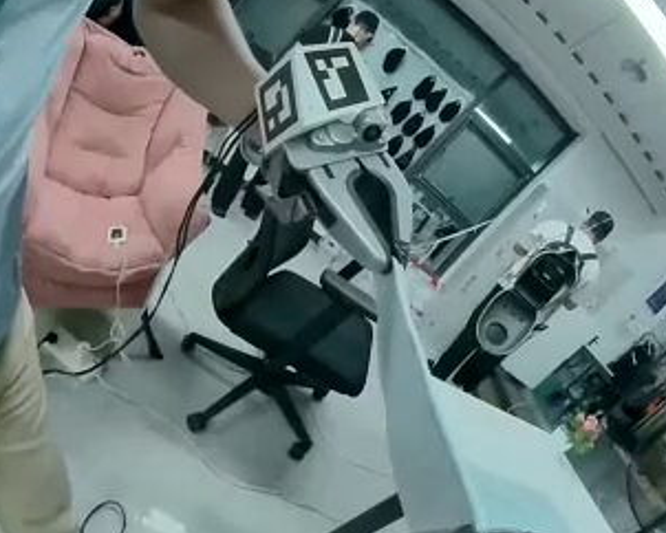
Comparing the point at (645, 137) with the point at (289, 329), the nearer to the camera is the point at (289, 329).
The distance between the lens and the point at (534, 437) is 71 centimeters.
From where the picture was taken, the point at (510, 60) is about 301 centimeters away.
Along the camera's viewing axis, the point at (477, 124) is 322 centimeters out.
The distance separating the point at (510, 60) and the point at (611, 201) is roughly 179 centimeters.
